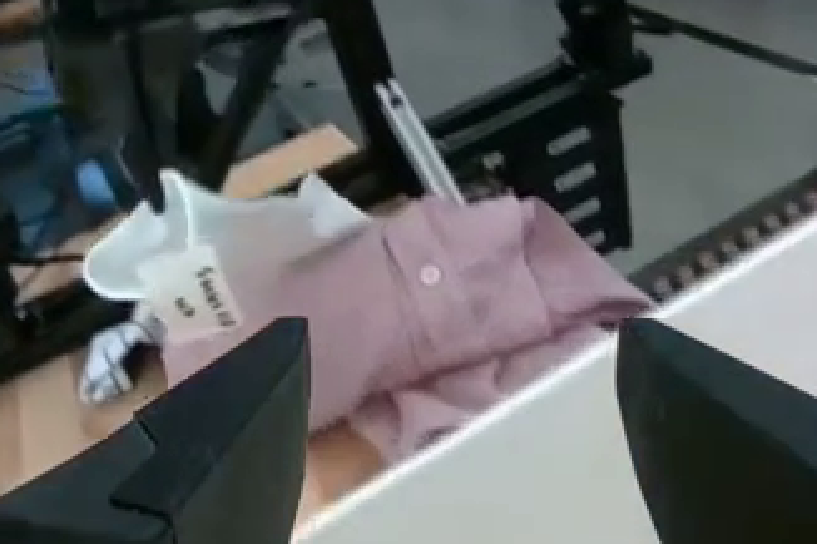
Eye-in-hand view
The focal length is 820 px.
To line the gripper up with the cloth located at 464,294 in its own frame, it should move 3.1 cm to the right and 16.3 cm down.
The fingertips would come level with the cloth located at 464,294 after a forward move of 36.5 cm.
